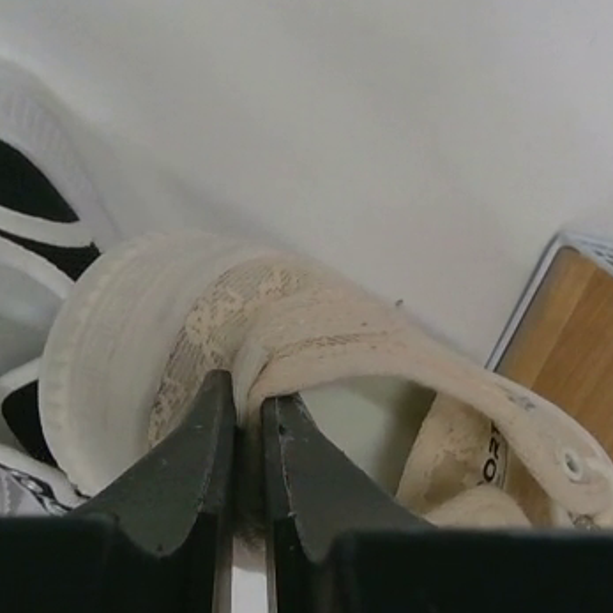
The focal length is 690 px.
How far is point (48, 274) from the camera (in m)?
0.213
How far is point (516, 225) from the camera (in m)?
0.339
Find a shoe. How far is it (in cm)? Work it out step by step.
Location: (470, 449)
Edge pixels: (45, 351), (546, 402)
Size in the image = √((546 − 45)² + (402 − 351)²) = 504 px
Physical size ≈ 12.7 cm
Distance from the camera = focal length × physical size ÷ size in the image = 690 × 12.7 ÷ 504 = 17.4 cm
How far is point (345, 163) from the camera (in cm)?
30.2
